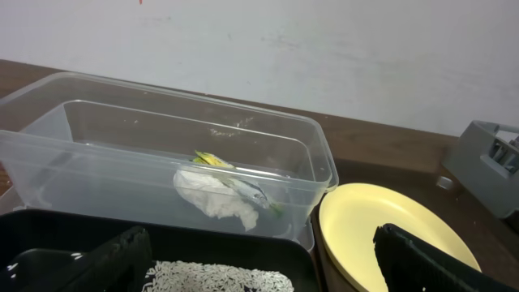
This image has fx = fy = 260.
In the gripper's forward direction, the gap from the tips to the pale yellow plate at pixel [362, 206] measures 22.3cm.
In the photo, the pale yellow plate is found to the right of the gripper.
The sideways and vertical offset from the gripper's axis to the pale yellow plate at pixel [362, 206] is 14.2cm right and 16.5cm down.
